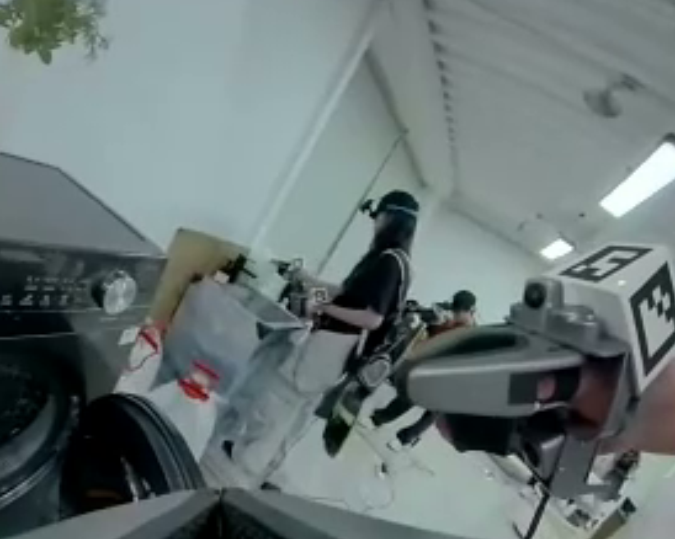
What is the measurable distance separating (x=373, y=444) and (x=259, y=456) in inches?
52.55

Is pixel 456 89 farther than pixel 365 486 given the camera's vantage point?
Yes

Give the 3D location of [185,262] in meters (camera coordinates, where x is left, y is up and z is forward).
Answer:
(0.719, 0.047, 1.684)

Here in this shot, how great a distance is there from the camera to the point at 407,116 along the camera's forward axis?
11.750 ft

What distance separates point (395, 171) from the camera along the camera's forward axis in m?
4.178

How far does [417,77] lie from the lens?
298.9 centimetres

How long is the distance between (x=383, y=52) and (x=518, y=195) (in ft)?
8.715

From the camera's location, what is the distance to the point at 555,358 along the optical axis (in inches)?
8.32

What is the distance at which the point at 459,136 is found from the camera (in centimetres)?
398.8

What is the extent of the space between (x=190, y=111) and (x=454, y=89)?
8.524ft

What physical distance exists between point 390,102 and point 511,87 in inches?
39.14

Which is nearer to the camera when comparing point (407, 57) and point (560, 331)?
point (560, 331)

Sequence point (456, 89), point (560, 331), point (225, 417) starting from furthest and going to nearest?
point (456, 89), point (225, 417), point (560, 331)

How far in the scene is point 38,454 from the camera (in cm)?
48.3

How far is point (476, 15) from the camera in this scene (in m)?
2.109

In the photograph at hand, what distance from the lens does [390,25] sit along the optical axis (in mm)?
2324

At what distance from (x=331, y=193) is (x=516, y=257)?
3.393m

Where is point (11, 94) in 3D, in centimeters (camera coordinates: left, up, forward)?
(44.7, 28.0, 38.3)

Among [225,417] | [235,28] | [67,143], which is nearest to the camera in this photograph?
[67,143]

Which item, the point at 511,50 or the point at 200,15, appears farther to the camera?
the point at 511,50

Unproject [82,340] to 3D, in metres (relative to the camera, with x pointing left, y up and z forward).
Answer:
(0.375, -0.103, 0.456)

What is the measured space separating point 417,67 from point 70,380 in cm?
316.1

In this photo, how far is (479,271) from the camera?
209.70 inches
